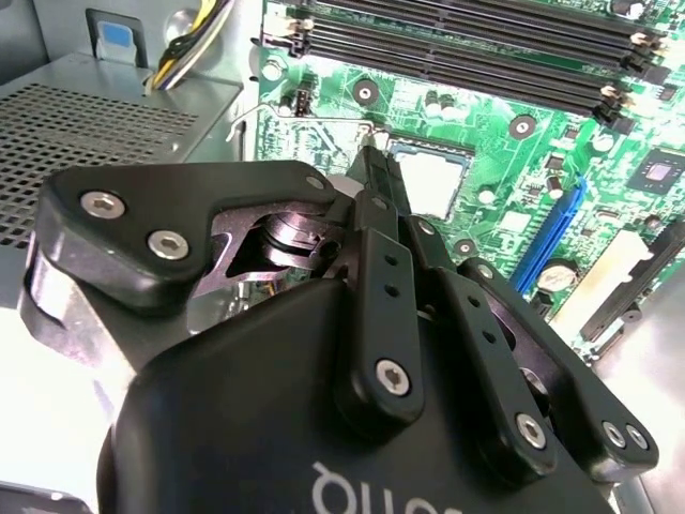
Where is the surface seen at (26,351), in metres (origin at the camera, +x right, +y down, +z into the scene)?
(-0.077, 0.024, 0.103)

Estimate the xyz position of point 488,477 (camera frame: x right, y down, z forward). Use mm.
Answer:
(25, 37, 71)

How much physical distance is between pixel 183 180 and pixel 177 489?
63 millimetres

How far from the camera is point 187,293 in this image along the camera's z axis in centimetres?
7.6

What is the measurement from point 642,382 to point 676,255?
0.292 feet

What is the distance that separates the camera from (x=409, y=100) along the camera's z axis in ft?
0.642

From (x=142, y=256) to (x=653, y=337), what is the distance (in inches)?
11.96

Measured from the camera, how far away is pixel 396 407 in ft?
0.215

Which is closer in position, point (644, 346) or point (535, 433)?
point (535, 433)

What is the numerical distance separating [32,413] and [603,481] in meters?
0.150

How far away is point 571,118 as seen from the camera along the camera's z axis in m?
0.193

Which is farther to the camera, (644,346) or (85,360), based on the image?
(644,346)

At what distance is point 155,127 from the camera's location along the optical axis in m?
0.166

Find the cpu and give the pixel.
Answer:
(432, 184)

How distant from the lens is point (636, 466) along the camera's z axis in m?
0.085

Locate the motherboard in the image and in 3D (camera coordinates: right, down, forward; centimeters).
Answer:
(502,119), at (7.6, -6.3, 19.7)

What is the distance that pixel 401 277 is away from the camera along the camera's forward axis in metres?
0.097

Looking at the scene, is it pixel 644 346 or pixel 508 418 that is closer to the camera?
pixel 508 418

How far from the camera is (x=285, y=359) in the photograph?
2.85 inches
